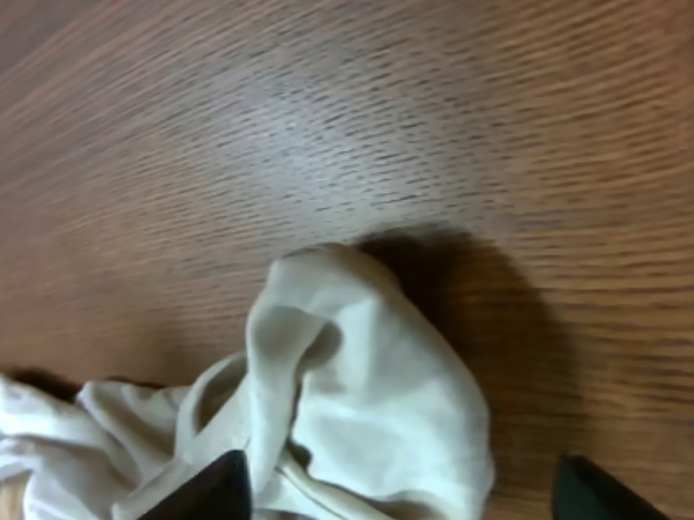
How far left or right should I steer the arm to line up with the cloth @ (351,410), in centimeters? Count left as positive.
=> 1.5
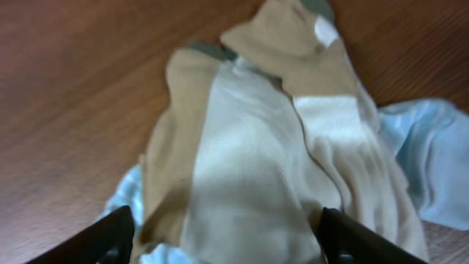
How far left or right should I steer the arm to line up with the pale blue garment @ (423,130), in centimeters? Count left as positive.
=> -11.9
